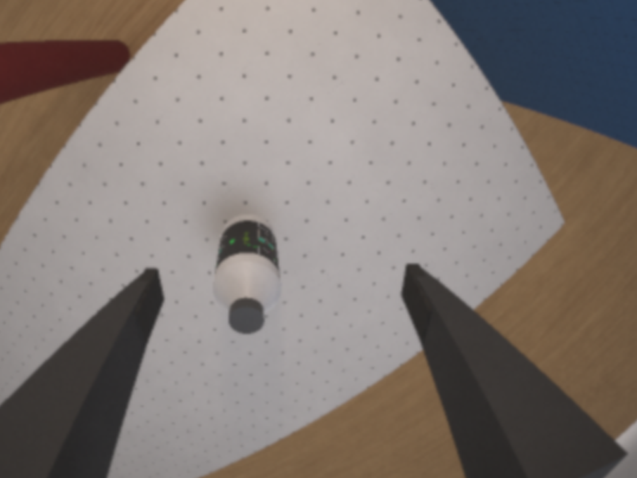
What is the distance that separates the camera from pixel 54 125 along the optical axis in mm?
865

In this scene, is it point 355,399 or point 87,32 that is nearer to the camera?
point 87,32

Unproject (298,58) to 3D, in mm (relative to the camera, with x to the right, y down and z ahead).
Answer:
(-17, -177, 353)

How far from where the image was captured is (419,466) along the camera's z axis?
1.990 meters

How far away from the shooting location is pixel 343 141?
40.1 centimetres

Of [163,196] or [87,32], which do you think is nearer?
[163,196]

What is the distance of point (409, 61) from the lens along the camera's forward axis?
14.57 inches

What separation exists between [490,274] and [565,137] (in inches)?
36.92

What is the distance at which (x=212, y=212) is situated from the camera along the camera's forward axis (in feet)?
1.365

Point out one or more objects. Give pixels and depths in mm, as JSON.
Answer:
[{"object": "bottle", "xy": [246, 272], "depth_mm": 332}]

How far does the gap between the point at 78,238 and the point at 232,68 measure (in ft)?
0.899

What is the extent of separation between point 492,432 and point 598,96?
0.612 metres

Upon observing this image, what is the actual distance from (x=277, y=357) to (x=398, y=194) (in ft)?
0.918

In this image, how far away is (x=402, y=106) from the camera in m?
0.392

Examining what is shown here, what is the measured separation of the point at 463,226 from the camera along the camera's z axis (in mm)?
477

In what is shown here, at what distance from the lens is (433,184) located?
0.442 metres

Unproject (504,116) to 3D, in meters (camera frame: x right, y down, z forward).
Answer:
(0.228, -0.138, 0.416)

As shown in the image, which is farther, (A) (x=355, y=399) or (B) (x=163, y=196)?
(A) (x=355, y=399)
